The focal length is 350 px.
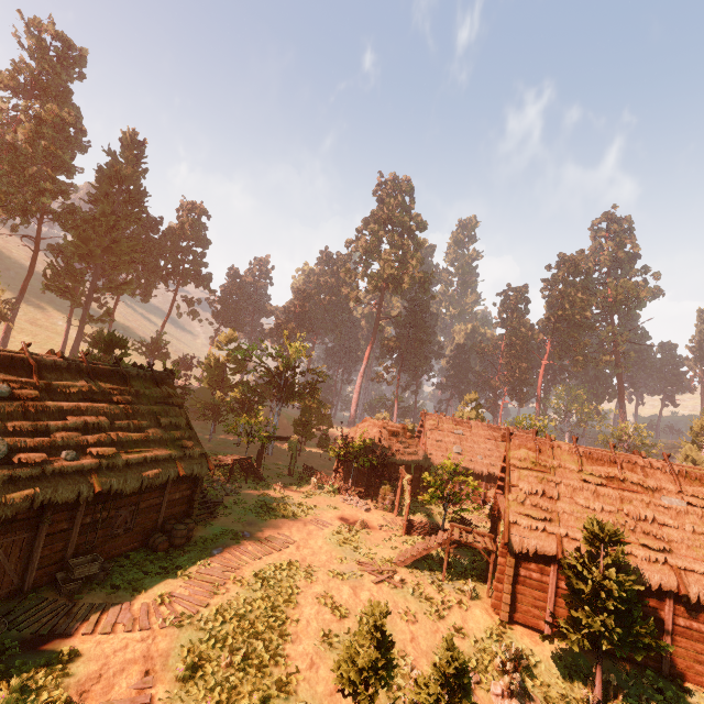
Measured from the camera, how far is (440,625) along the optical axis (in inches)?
581

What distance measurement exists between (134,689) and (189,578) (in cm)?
490

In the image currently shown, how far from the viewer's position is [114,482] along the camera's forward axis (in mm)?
14000

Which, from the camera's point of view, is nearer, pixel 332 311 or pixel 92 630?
pixel 92 630

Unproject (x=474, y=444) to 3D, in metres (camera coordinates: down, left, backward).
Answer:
(9.70, -12.81, -36.75)

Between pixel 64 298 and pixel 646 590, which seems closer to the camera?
pixel 646 590

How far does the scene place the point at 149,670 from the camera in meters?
10.1

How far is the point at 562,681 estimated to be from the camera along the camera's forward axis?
13.0 metres

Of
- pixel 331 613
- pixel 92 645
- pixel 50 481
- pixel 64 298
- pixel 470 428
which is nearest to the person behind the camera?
pixel 92 645

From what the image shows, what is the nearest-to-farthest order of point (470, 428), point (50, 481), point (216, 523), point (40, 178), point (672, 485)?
point (50, 481)
point (672, 485)
point (216, 523)
point (470, 428)
point (40, 178)

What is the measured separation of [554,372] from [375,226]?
50.4m

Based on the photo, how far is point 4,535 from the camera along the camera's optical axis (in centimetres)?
1124

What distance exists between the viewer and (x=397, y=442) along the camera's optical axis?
33.1 m

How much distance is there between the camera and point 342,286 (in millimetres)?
77438

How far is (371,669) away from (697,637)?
13.7 m

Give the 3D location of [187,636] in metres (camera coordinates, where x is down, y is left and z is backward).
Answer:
(9.23, 5.34, -11.42)

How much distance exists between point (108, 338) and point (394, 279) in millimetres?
52531

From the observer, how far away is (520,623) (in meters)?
15.4

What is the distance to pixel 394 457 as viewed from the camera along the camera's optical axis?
31.6m

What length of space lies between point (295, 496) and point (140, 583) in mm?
14458

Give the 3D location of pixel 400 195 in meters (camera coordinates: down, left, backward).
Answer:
(-31.23, -9.75, -70.12)

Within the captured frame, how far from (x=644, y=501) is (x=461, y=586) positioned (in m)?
9.39

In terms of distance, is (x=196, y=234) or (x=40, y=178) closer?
(x=40, y=178)
